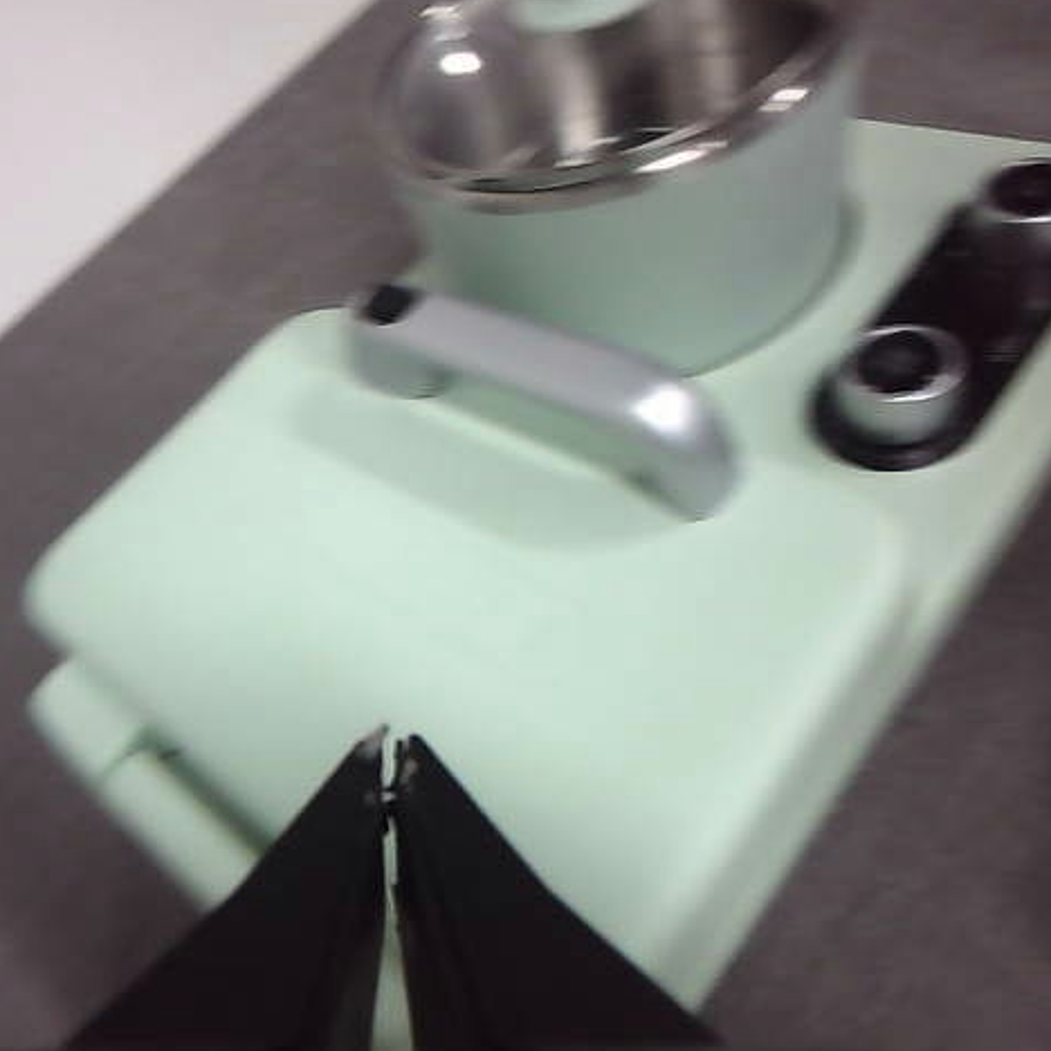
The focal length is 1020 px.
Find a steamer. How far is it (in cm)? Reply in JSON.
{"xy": [643, 200], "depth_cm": 30.3}
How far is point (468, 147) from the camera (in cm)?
38.6
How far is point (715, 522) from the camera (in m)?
0.284
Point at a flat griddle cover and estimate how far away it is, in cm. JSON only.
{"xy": [508, 618], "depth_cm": 29.0}
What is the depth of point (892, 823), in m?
0.306
